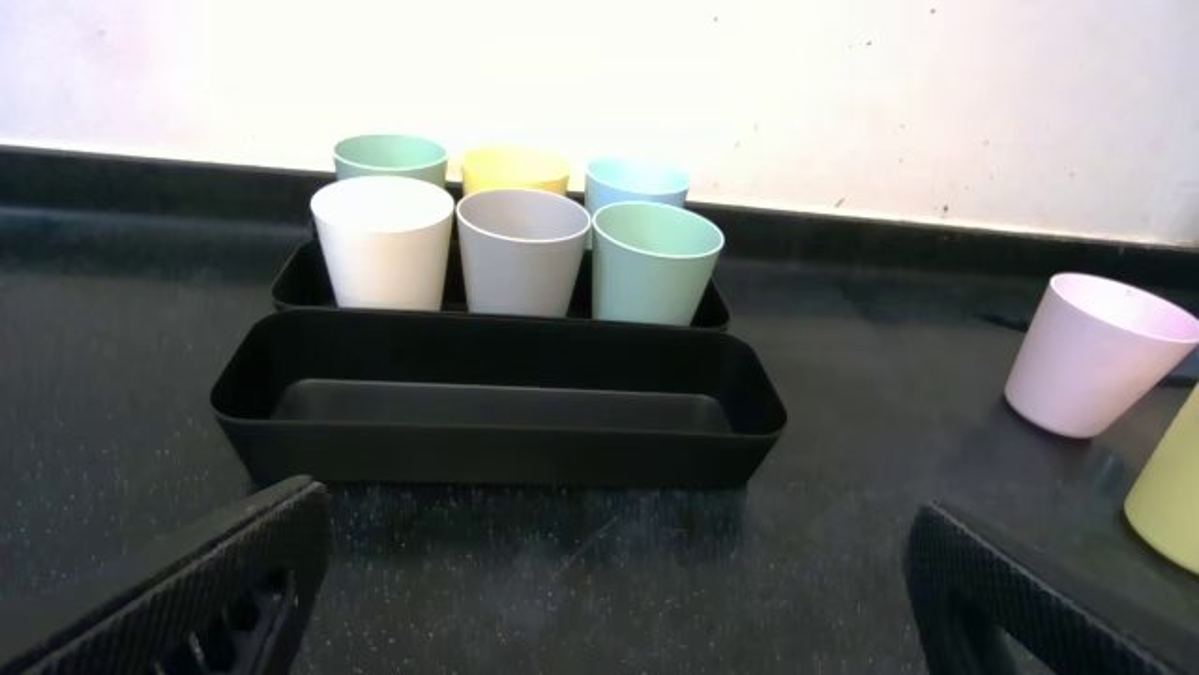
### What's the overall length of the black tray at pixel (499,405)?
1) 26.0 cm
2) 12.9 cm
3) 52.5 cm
1

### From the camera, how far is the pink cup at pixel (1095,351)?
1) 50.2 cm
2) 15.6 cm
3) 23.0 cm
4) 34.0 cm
4

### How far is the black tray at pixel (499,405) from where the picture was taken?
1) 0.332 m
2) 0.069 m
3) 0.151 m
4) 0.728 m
1

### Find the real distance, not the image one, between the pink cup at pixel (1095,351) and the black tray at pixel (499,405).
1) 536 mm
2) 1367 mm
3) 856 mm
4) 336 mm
4

